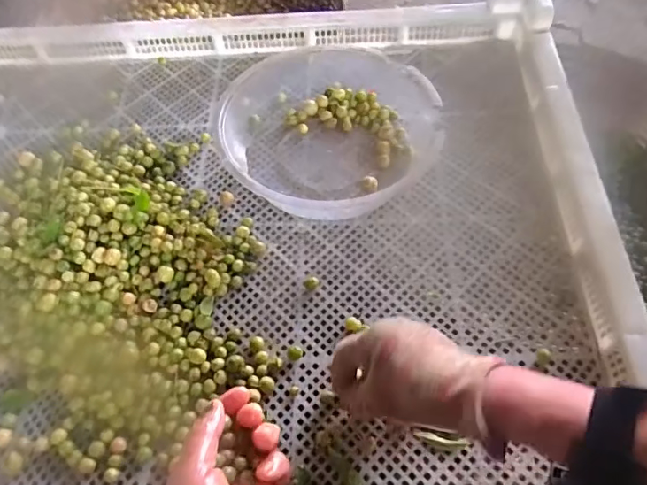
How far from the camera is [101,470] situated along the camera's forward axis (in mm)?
425

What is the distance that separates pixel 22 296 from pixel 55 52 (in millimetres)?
383

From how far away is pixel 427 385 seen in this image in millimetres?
329

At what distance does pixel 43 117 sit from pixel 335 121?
39.0 centimetres

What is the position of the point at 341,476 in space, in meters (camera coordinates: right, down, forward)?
(0.014, 0.188, 0.405)

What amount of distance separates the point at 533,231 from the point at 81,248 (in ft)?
1.497

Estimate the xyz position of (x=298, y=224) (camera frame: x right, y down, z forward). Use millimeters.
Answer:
(-26, -20, 542)

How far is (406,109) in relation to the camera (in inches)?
23.71

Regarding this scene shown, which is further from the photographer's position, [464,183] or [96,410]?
[464,183]

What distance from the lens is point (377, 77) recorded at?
624 mm

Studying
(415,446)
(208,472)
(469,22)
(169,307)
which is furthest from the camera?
(469,22)

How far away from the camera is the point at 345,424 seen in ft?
1.408

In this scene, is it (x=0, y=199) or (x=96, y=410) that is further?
(x=0, y=199)

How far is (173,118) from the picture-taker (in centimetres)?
64.0

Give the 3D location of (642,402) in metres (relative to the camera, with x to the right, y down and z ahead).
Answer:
(0.178, 0.089, 0.280)

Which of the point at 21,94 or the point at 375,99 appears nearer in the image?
the point at 375,99

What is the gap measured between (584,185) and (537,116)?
0.122 meters

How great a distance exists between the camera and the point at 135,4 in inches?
39.64

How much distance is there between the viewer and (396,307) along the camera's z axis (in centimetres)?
48.4

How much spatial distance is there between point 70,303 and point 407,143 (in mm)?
390

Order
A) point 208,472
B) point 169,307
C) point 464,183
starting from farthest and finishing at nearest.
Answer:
1. point 464,183
2. point 169,307
3. point 208,472

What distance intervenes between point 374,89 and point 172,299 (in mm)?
349

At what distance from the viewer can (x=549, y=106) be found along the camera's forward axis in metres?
0.560
